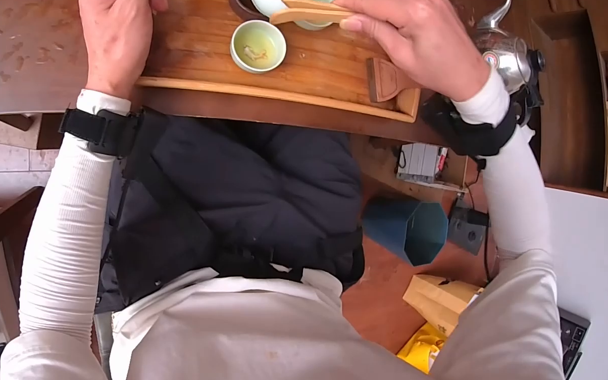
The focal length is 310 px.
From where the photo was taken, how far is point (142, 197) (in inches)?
14.19

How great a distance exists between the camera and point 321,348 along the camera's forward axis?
0.947 ft

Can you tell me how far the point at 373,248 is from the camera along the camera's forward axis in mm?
1282

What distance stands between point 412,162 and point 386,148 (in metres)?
0.096

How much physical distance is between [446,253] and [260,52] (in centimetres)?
143.1

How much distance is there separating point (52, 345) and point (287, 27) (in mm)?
405

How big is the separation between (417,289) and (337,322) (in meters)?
1.100

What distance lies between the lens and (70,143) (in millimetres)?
191

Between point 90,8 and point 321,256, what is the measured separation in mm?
430

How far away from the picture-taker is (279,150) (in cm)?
49.8

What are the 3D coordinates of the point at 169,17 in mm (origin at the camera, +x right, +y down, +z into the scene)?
(-139, -189, 276)

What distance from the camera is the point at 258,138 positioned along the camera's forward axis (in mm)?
518

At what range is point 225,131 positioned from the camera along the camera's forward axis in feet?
1.467

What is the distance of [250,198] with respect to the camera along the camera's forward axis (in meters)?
0.413

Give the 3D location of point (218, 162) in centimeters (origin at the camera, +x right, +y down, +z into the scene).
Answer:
(-11.5, -3.7, 40.9)

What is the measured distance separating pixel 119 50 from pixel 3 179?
938 millimetres

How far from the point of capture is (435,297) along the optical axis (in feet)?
4.146

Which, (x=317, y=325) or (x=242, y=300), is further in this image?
(x=317, y=325)

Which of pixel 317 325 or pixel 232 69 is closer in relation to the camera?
pixel 232 69

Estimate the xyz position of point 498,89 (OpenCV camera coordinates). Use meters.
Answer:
(0.171, -0.085, 0.220)
